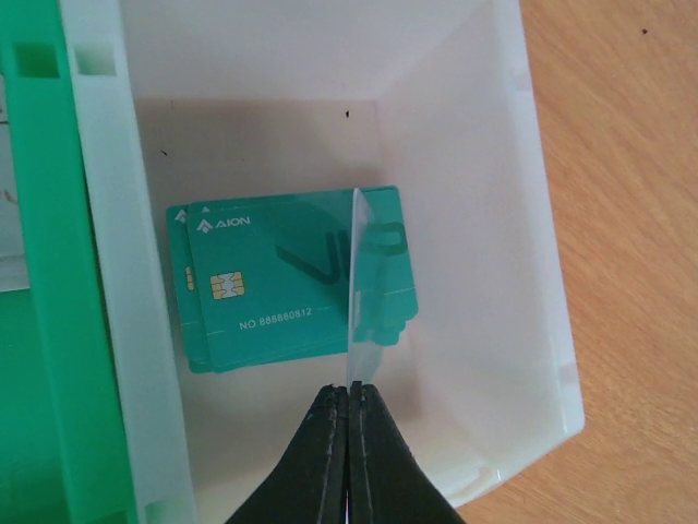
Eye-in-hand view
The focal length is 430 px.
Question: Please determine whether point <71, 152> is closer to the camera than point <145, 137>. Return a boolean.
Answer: True

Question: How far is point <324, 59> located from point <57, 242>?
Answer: About 4.2 in

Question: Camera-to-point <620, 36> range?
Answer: About 10.6 in

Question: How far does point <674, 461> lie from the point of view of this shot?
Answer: About 10.3 in

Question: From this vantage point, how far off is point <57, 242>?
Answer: About 3.1 in

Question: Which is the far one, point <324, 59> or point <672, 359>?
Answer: Point <672, 359>

